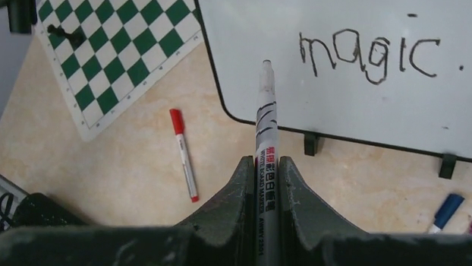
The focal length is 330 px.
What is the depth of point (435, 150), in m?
0.345
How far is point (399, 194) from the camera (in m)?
0.378
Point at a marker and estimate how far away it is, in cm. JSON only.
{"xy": [177, 119], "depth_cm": 48.3}
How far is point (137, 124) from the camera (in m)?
0.517
